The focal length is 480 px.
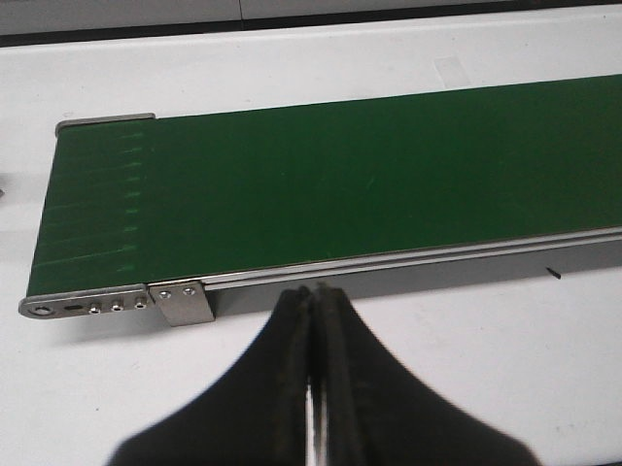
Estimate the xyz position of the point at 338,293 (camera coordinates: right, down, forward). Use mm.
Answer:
(6, 20, 114)

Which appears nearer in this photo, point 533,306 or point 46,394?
point 46,394

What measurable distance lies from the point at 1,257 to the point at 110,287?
0.158 metres

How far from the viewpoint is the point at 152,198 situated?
1.142ft

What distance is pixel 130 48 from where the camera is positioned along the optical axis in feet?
1.788

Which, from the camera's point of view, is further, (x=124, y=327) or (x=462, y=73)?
(x=462, y=73)

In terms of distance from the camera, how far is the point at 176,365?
352 mm

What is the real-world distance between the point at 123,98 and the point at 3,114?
4.69 inches

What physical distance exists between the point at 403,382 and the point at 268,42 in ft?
1.745

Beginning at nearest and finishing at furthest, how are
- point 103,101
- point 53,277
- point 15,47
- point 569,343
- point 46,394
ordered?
1. point 53,277
2. point 46,394
3. point 569,343
4. point 103,101
5. point 15,47

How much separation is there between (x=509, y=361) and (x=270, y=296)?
0.187 m

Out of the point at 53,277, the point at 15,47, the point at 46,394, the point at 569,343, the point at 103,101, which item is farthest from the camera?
the point at 15,47

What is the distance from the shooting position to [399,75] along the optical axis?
527 millimetres

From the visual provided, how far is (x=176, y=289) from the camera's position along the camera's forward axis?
0.316 metres

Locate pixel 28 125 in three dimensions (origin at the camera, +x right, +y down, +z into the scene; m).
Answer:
(-0.282, -0.086, 0.479)

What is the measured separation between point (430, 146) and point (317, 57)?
22.2 cm

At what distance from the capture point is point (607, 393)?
34.3 cm

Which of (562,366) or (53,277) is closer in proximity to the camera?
(53,277)

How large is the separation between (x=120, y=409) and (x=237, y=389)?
0.309 m

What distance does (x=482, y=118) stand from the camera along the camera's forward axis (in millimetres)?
395

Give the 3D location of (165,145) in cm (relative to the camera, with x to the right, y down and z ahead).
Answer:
(-11.5, -5.2, 37.7)

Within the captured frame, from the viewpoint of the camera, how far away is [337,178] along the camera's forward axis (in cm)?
36.1

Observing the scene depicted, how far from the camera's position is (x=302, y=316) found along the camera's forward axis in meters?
0.106
